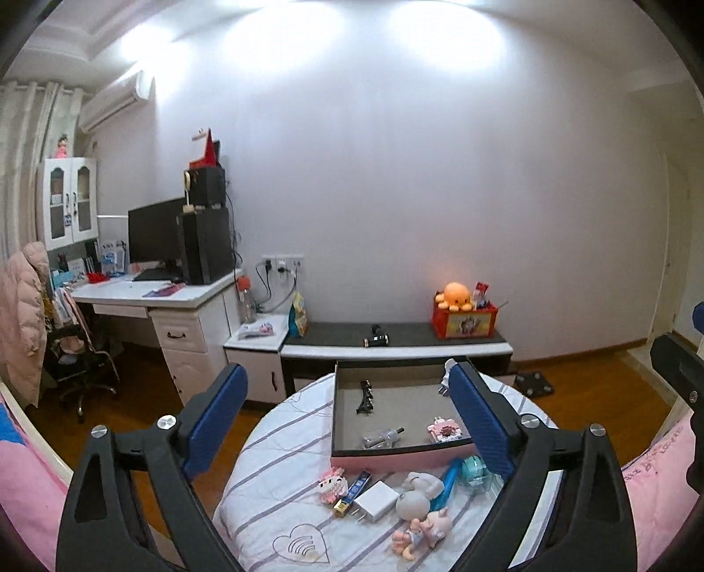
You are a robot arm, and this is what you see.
Query: What is the depth value of the pink block cat at 332,482 (cm)? Just the number.
Result: 28.9
Query: Give the depth of the pink block toy at 445,429 relative to the camera. (in cm) Just the number.
Result: 37.3
Query: Is the round striped table at 273,475 more remote from the camera than the spot at pixel 329,115?
Result: nope
Query: How far from the camera would you say the low TV cabinet at 396,343 is (cm)? Just the number.
Result: 132.0
Query: Need the camera-distance difference: the red toy box at 464,321 minus the white desk at 155,303. (in cm) Just the number.
Result: 28.4
Query: Which of these two is further from the camera: the black hair clip at 365,396, the white charger at 377,500?
Result: black hair clip
Query: Kindly provide the distance between the black hair clip at 365,396 and the white desk at 155,303. (in cm) Just the number.
Result: 106.6
Query: Under 64 cm from the camera, the spot at pixel 526,342?
Result: nope
